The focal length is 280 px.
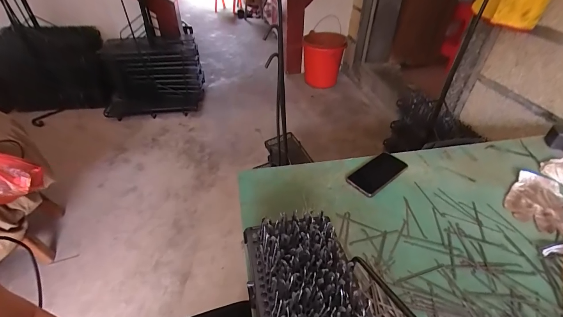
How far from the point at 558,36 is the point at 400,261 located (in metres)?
1.024

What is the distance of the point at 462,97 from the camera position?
138.4 cm

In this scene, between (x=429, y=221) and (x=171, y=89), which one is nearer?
(x=429, y=221)

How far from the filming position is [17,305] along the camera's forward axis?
0.286m

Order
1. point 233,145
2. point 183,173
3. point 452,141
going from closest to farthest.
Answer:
point 452,141, point 183,173, point 233,145

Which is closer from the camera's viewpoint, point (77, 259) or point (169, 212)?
point (77, 259)

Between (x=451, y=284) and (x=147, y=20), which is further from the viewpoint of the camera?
(x=147, y=20)

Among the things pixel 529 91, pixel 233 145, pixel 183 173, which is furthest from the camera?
pixel 233 145

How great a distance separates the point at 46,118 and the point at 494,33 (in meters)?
2.758

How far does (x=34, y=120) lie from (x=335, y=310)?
257.5 centimetres

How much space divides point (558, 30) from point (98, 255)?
1.941 metres

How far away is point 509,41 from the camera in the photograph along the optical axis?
1.123 m

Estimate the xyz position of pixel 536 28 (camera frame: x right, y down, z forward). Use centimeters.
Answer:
(90.9, -46.3, 100.6)

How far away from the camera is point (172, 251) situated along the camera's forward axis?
1.244 meters

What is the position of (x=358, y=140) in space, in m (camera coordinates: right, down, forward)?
(0.492, -0.113, 1.796)

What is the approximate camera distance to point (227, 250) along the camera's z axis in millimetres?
1230

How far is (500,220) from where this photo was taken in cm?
60.3

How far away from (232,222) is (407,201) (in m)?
0.864

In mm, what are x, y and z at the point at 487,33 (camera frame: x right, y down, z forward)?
(885, -536, 1215)

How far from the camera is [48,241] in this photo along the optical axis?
4.167ft

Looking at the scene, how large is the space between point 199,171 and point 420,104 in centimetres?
125.2

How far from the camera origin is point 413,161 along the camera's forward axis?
2.437 ft

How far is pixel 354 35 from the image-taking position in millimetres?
2595
